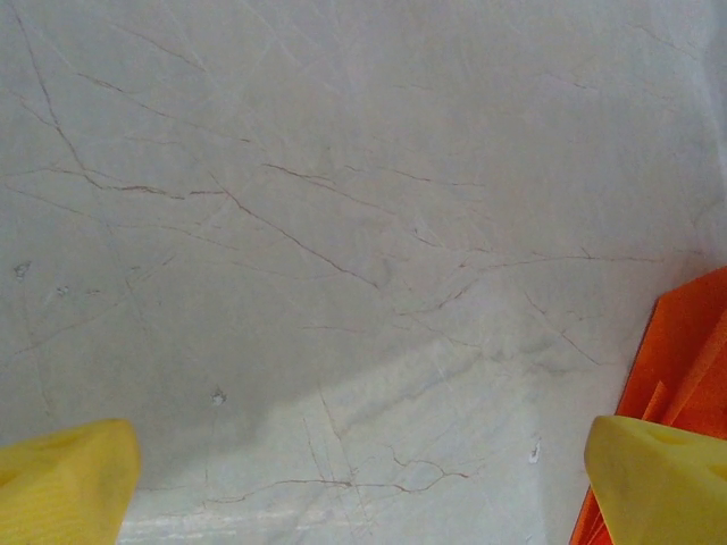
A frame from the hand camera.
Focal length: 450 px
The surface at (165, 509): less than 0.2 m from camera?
yes
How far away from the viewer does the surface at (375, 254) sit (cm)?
That's 15.6 cm.
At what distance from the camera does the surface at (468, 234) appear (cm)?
I'd estimate 17.6 cm.
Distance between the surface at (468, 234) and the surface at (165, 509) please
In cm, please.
About 13.8 cm, straight-line.
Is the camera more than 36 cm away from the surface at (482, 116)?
no
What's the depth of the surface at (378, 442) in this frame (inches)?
Its depth is about 6.1 in.
